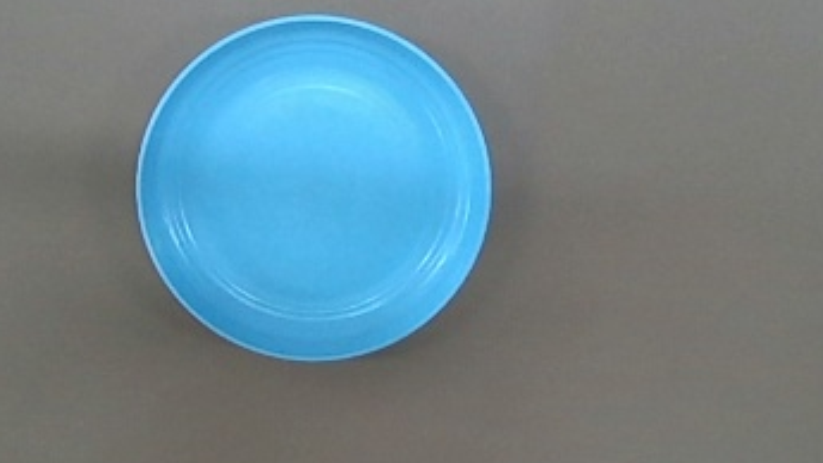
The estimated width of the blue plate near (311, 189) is 197 millimetres.
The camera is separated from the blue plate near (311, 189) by 535 millimetres.
